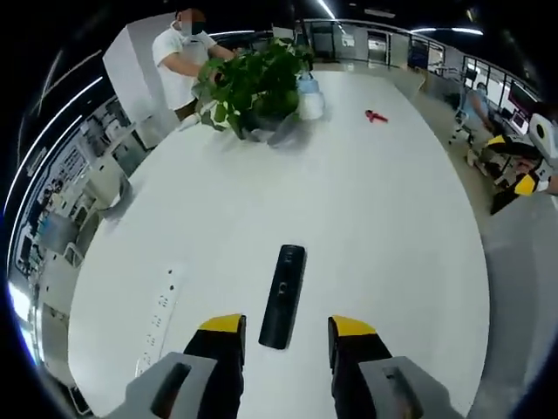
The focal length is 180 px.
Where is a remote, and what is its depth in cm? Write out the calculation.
Position in the image: (283, 295)
Endpoints: (269, 293), (298, 300)
Span in the image = sqrt((298 - 269)**2 + (300 - 293)**2) = 30 px
Physical span ~ 4.1 cm
Depth = focal length * physical span / span in the image = 180 * 4.1 / 30 = 24.6 cm
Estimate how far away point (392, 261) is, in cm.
24.8
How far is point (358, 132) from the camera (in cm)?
44.6
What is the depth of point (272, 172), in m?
0.39
